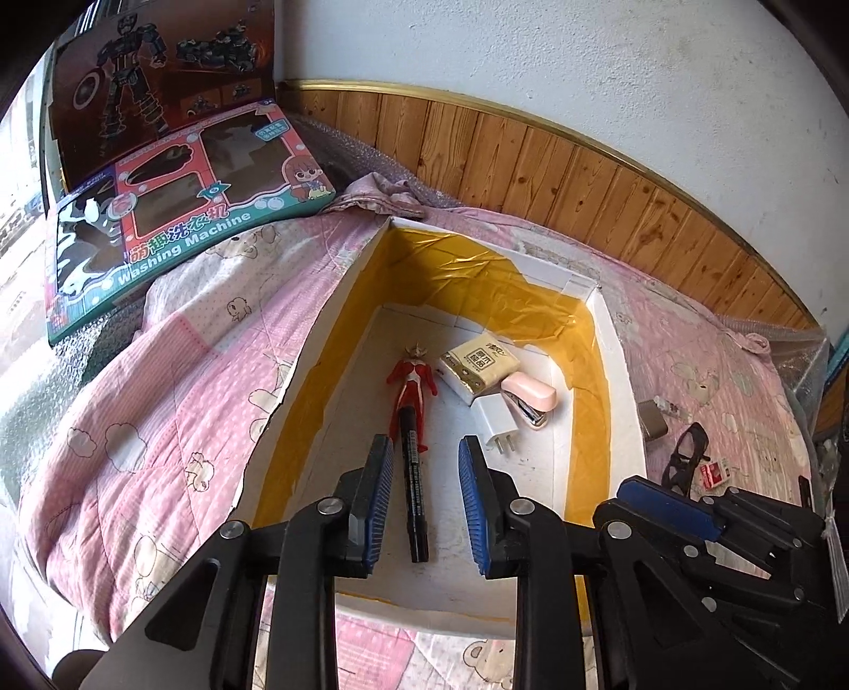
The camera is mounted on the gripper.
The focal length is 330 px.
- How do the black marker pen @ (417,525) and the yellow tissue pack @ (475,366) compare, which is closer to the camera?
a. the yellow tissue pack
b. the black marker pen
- b
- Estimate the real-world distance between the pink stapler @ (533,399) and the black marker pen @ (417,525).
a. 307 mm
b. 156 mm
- b
